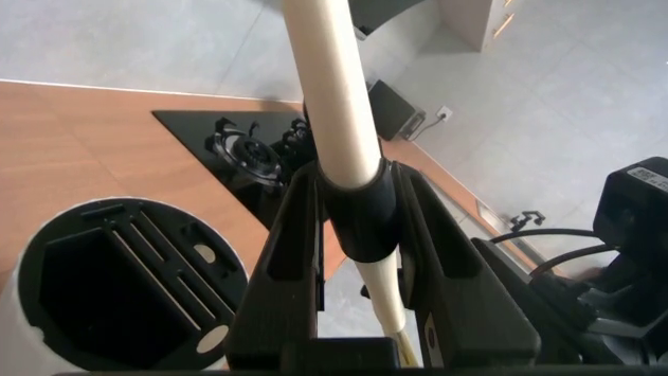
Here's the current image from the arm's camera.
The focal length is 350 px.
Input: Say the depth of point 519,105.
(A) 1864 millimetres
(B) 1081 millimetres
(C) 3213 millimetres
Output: (A) 1864 millimetres
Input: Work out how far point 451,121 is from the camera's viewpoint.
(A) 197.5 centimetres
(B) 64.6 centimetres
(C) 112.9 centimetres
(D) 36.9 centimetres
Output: (A) 197.5 centimetres
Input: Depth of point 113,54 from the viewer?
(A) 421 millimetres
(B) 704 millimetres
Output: (B) 704 millimetres
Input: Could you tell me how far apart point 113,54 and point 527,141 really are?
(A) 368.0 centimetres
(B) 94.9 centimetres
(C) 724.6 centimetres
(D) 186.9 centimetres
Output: (D) 186.9 centimetres
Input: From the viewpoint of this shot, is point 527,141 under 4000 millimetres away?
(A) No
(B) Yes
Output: (B) Yes
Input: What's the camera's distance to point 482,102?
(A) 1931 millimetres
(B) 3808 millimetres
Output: (A) 1931 millimetres
